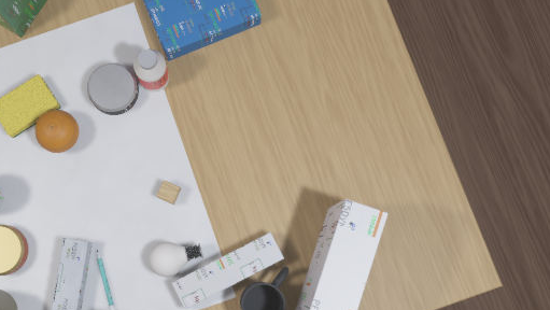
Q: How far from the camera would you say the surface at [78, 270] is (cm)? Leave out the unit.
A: 110.9
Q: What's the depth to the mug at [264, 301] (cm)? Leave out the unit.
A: 115.8
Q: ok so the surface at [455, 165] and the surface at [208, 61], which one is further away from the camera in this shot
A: surface at [455, 165]
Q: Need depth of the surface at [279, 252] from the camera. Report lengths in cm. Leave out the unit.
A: 113.9
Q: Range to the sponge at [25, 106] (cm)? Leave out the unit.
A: 115.7
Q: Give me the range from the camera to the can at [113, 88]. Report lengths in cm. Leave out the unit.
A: 116.4
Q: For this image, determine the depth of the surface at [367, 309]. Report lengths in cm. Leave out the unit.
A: 117.3
